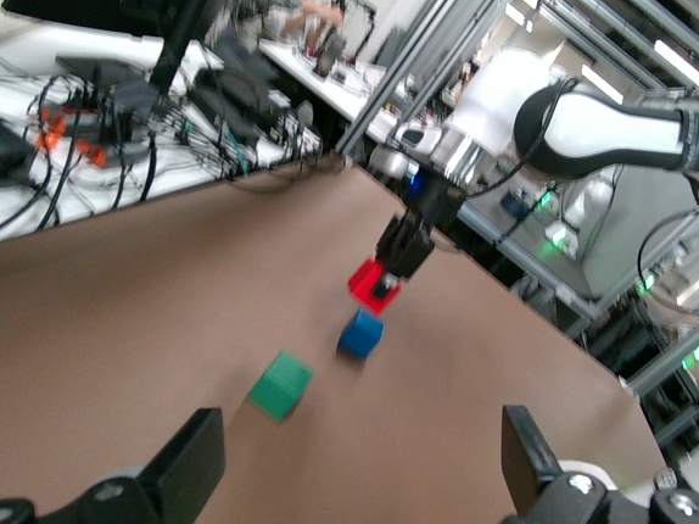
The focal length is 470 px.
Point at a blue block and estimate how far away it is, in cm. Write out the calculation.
Location: (362, 334)
Edges: (347, 325), (377, 344)
Apparent size = sqrt((377 - 347)**2 + (344 - 325)**2) = 36 px
Physical size ~ 5.6 cm
Depth = focal length * physical size / apparent size = 470 * 5.6 / 36 = 73.1 cm
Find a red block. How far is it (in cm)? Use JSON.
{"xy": [375, 284], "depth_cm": 60.7}
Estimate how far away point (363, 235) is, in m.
1.141
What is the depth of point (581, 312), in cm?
204.4
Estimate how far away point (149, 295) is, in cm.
58.5
